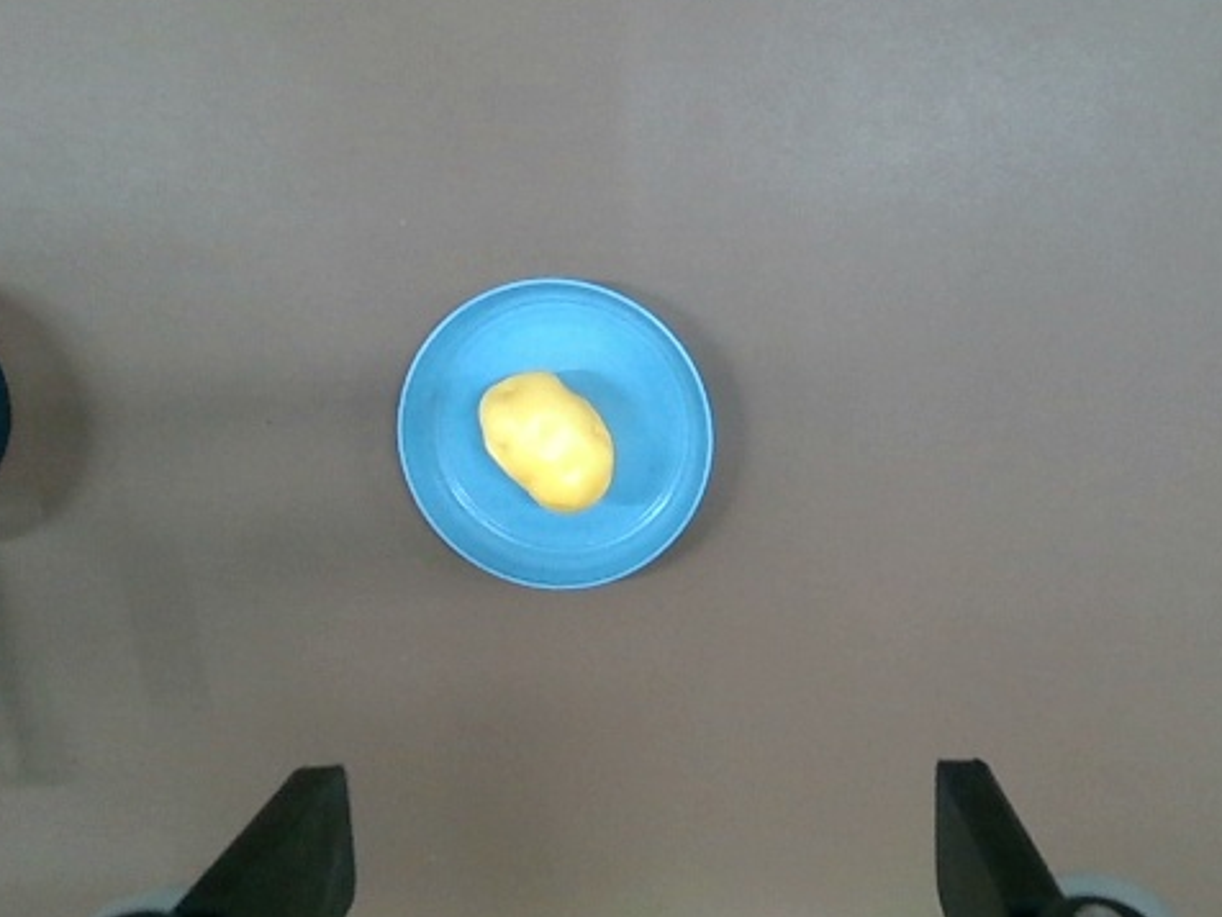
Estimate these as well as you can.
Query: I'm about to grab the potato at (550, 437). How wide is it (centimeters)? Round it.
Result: 6 centimetres
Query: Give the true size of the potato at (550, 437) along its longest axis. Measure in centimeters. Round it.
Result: 9 centimetres
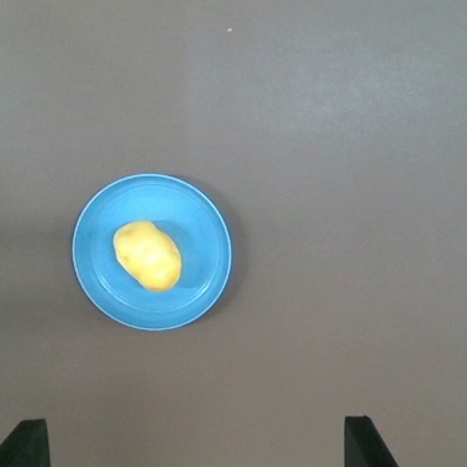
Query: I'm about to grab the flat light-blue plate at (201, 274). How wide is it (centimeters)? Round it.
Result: 20 centimetres
